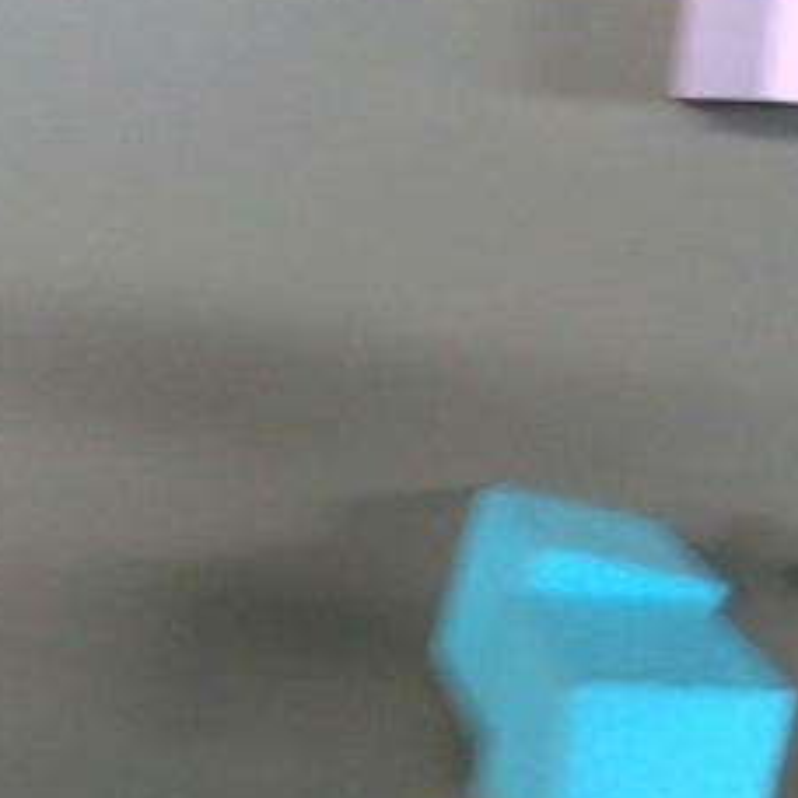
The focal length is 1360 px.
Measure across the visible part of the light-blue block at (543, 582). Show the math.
True size ≈ 8.3 cm
Edges: (431, 646), (654, 521)
Apparent size = √((654 - 431)² + (646 - 521)²) = 256 px
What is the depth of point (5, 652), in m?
0.446
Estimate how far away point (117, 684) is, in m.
0.451
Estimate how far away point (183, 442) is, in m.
0.434
